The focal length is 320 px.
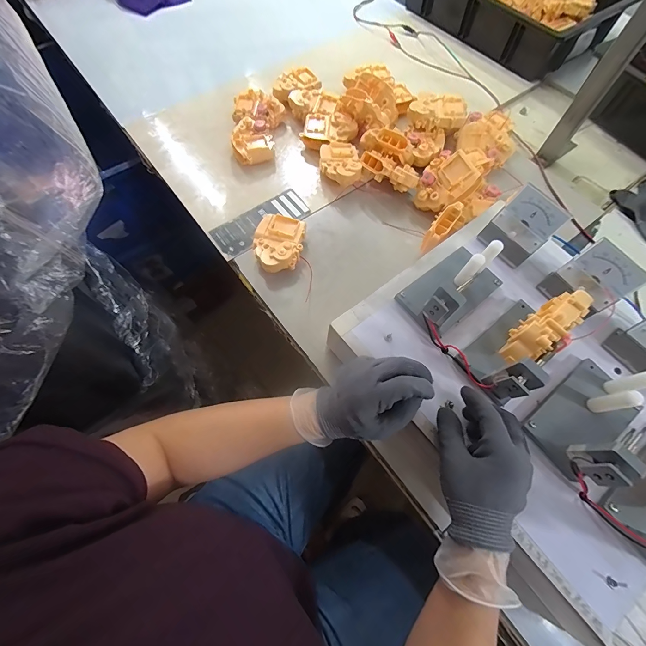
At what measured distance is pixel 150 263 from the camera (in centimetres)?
99.6

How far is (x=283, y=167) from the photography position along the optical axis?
60.0 cm

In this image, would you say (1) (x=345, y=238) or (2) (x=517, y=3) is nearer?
(1) (x=345, y=238)

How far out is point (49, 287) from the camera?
30.5 centimetres

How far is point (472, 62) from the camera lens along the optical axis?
74.6 centimetres

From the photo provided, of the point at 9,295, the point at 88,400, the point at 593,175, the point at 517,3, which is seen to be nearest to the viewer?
the point at 9,295

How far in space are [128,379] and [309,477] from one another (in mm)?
315

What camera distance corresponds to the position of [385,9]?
33.48 inches

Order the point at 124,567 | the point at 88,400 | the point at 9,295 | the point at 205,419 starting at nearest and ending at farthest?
the point at 124,567 → the point at 9,295 → the point at 205,419 → the point at 88,400

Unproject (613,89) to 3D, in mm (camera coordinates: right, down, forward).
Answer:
(552, -444, 610)

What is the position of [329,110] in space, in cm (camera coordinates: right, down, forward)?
(1.3, -42.0, 63.4)

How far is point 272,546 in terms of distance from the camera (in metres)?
0.297

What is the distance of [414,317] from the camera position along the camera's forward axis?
0.380 m

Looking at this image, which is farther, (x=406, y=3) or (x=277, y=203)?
(x=406, y=3)

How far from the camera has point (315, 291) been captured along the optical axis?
0.491 meters

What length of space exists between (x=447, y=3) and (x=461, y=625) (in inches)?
46.18

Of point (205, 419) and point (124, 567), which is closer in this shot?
point (124, 567)

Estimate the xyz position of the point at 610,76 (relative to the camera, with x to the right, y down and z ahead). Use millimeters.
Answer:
(445, -381, 496)

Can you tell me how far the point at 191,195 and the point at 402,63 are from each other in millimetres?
604

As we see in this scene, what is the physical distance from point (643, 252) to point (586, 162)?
0.229m

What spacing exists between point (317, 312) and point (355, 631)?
1.395 ft

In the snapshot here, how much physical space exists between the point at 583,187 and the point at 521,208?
36.4 centimetres

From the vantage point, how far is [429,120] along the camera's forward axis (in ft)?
1.900
